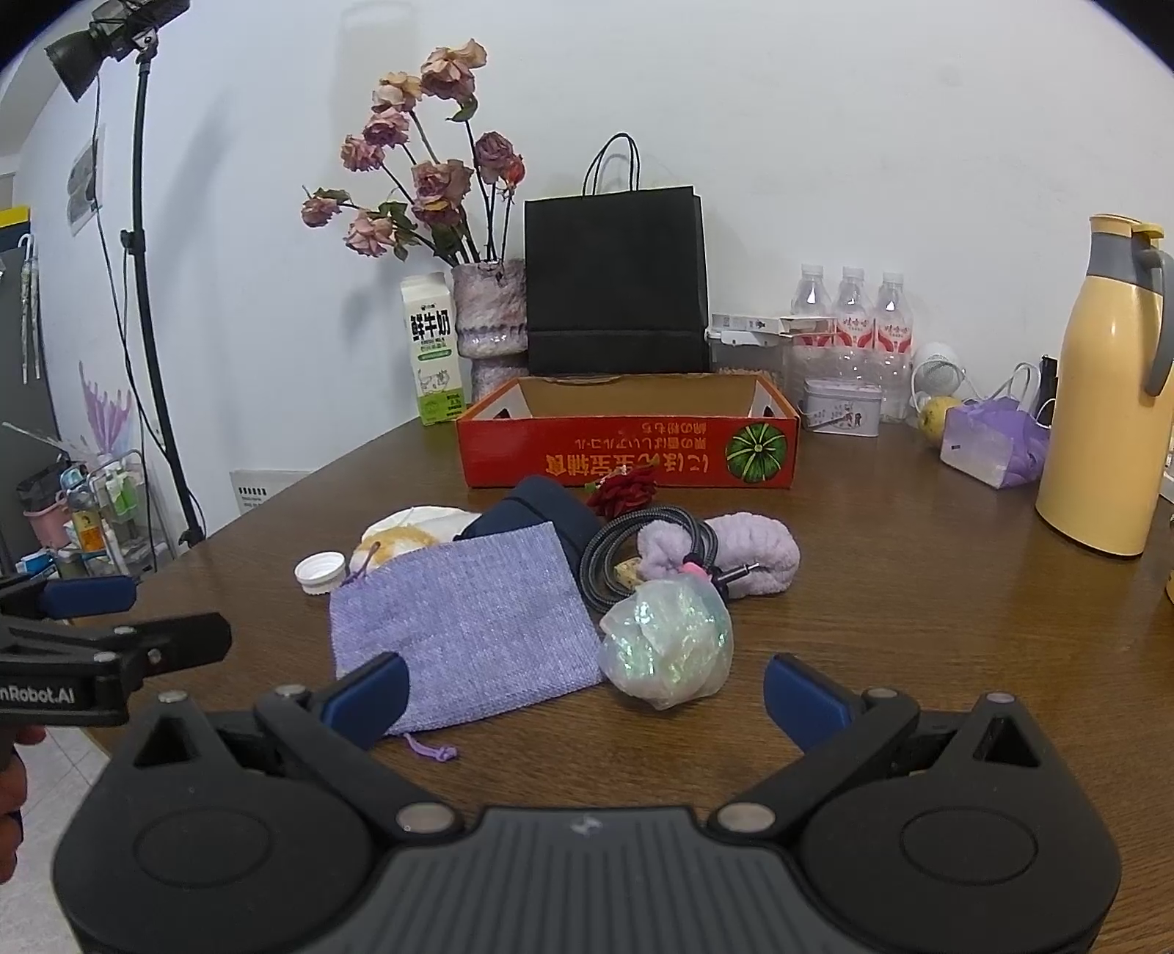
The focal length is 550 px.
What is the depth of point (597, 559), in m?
0.37
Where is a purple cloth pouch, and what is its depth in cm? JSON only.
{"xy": [992, 442], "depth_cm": 47.1}
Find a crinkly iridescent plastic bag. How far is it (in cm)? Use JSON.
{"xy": [666, 650], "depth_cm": 23.3}
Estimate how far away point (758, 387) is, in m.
0.65
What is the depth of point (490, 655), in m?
0.27
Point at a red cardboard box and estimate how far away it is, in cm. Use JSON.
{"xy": [703, 428], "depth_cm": 48.3}
